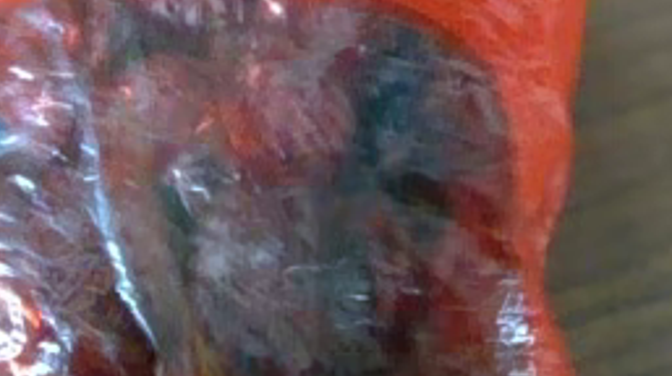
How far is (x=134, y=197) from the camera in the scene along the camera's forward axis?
0.276 feet

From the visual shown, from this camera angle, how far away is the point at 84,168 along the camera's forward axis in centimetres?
8.5

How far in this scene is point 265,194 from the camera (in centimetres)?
8.2

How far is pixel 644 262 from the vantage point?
127 mm

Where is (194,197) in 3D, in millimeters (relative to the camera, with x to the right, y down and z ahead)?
(-14, 1, 83)

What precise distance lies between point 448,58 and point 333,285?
2.5cm

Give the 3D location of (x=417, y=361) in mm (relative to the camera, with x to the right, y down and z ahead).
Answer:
(8, 17, 81)

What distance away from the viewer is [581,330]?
124mm

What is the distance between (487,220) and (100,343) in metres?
0.039

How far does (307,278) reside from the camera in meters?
0.081

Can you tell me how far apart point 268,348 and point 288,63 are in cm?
2.8

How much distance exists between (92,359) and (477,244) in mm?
39

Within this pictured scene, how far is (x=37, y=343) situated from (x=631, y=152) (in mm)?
92

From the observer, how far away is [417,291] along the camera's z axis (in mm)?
81

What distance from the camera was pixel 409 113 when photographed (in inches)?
3.30

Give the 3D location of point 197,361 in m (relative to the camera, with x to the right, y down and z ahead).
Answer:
(-0.013, 0.017, 0.081)

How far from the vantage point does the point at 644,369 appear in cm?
12.3
